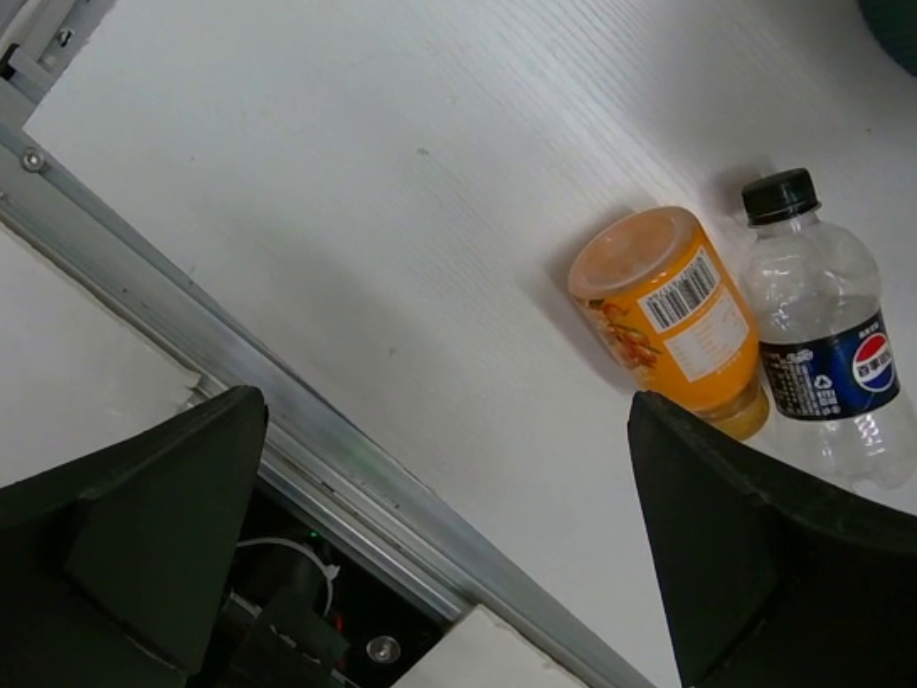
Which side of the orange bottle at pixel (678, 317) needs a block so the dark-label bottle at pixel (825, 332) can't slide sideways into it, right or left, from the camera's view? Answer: Right.
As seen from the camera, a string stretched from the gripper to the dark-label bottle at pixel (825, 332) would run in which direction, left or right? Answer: Right.
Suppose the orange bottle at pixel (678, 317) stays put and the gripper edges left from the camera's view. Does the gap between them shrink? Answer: No.
